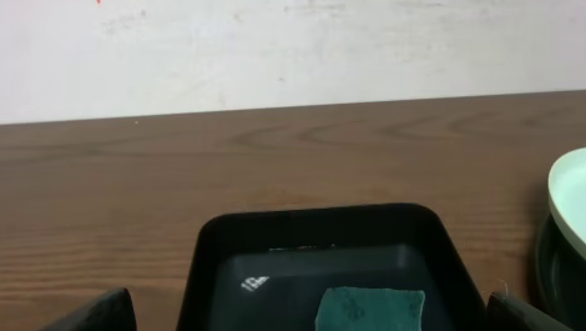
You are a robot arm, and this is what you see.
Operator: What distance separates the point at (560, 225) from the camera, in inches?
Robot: 11.9 inches.
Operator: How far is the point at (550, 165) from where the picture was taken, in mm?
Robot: 438 millimeters.
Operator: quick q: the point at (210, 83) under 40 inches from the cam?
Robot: Yes.
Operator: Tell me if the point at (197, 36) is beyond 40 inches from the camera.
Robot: No.
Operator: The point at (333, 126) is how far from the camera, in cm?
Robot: 54.7 centimeters.
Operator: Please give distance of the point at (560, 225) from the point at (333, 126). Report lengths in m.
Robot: 0.303 meters.
